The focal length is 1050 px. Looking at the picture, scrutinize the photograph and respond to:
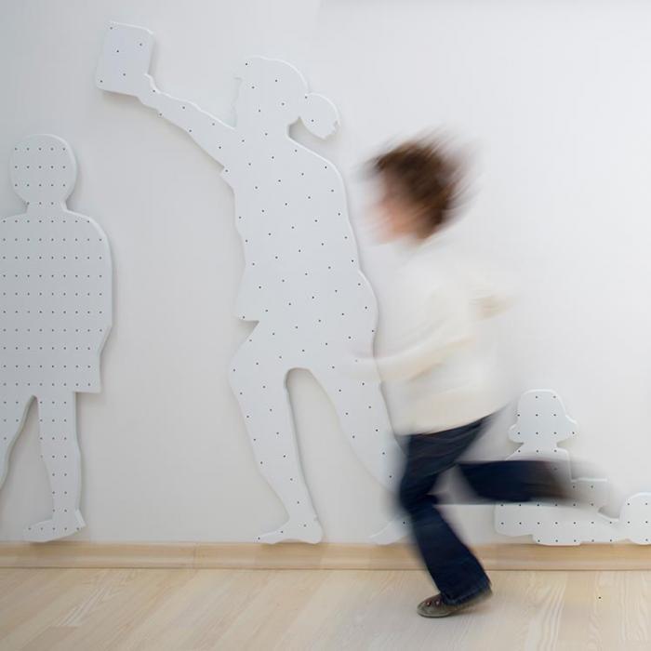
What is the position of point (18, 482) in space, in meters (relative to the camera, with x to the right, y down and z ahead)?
(-0.70, 0.36, 2.40)

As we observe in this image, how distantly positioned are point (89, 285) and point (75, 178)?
239 millimetres

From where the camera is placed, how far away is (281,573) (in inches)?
90.0

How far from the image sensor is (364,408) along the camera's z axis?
7.31ft

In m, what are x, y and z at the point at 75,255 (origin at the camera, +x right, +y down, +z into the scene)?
(-0.55, -0.16, 2.32)

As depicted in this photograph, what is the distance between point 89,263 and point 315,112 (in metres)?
0.60

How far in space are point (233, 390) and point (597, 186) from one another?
0.88 metres

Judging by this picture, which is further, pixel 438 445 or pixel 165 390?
pixel 165 390

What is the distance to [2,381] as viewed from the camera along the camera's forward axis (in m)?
2.38

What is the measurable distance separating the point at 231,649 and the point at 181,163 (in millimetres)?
1030

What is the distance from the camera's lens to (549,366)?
2.21m

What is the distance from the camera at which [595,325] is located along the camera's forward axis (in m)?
2.19

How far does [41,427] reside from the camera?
2.36 metres

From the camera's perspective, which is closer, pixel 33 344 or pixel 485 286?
pixel 485 286

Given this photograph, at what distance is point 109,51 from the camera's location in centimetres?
226

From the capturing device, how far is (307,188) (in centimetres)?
223

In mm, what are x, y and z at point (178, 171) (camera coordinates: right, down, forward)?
(-322, -336, 2291)

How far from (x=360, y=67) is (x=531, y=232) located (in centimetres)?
50

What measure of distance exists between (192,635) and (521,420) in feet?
2.61

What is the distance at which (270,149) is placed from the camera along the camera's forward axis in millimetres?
2234

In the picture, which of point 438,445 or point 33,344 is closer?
point 438,445
